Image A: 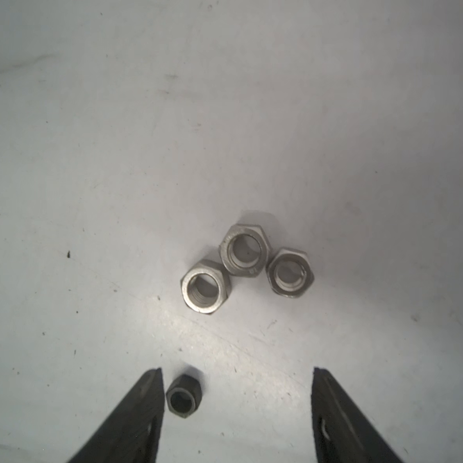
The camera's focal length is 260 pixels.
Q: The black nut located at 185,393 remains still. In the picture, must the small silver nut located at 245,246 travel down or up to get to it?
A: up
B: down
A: B: down
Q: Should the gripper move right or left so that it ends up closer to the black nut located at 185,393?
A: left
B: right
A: A: left
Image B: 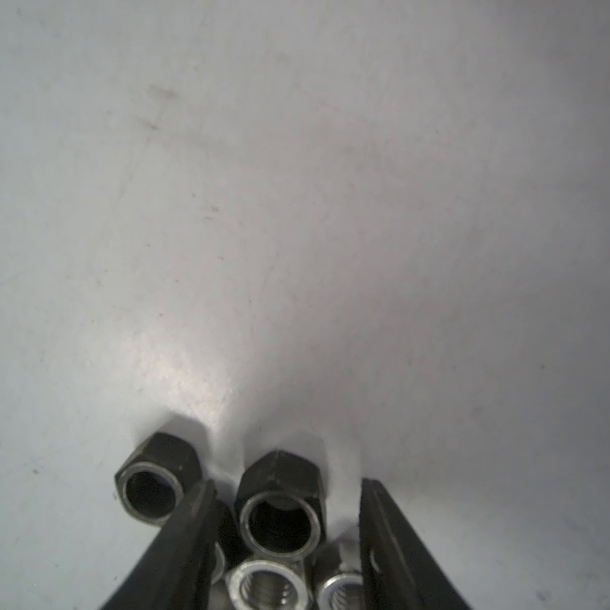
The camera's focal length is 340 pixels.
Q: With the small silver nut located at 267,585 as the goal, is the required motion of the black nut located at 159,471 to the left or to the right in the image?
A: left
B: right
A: B: right
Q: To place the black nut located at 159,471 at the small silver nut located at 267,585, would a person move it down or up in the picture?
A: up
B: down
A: B: down
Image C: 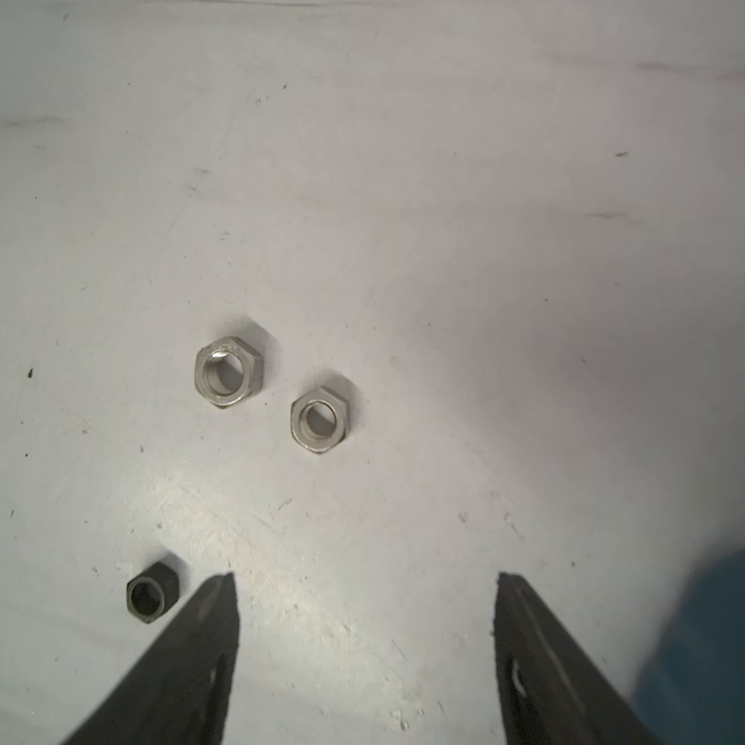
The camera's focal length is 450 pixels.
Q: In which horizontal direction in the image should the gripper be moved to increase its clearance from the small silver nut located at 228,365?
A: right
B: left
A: A: right
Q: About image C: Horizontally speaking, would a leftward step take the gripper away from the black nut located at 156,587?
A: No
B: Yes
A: A: No
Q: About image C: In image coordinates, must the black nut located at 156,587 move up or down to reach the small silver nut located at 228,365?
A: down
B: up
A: B: up
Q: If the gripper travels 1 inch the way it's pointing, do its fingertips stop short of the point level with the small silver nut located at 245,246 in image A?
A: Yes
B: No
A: A: Yes
